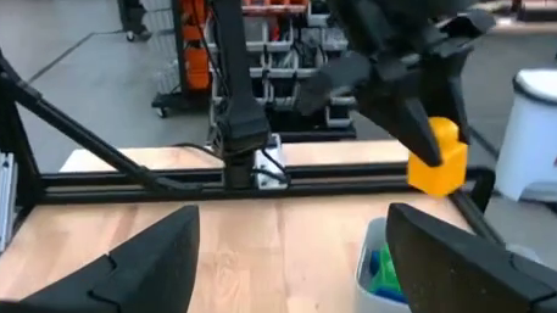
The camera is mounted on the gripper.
extra camera distance the surface at (226, 270) compared to the surface at (152, 273): 0.48 m
